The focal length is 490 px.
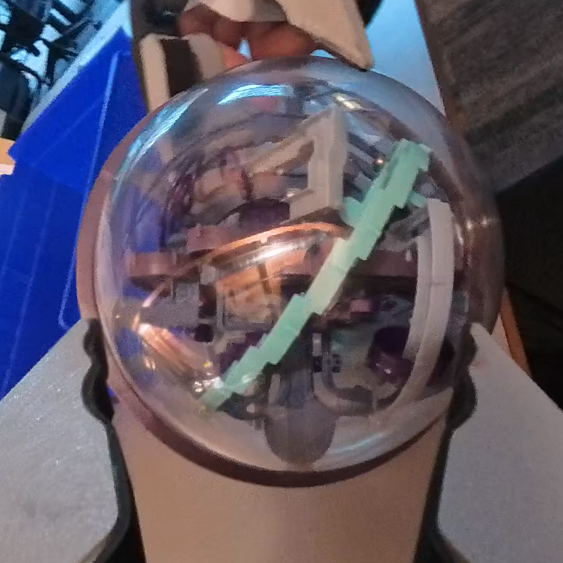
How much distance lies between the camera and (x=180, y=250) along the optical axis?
0.137 meters

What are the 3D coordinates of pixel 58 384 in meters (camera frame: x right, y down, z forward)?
(-0.046, 0.023, 0.098)

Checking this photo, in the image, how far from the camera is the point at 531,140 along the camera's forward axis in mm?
1158

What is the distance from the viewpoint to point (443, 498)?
0.072 m

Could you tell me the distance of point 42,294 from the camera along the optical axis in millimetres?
506

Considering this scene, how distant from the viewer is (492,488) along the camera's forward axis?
0.074 meters

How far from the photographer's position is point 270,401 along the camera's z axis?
127mm

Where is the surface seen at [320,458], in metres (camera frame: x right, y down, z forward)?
(0.011, 0.050, 0.128)

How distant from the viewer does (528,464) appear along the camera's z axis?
0.078 meters

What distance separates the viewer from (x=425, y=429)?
13.7 centimetres

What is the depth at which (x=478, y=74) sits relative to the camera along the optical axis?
1356 millimetres
